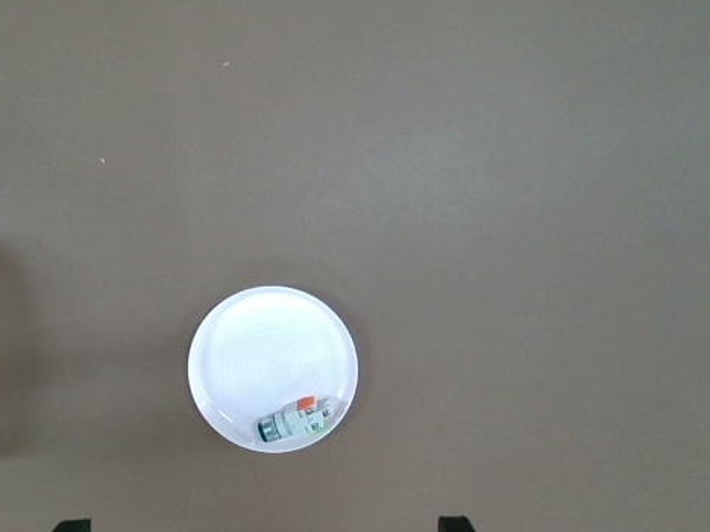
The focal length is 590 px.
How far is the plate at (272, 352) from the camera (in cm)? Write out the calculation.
True size ≈ 18.4 cm
Edge pixels: (188, 369), (357, 369)
Apparent size = 357 - 188 = 169 px
Depth = focal length × true size / apparent size = 590 × 18.4 / 169 = 64.2 cm
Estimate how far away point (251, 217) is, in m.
0.633
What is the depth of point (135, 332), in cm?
65.2
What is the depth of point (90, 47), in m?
0.614
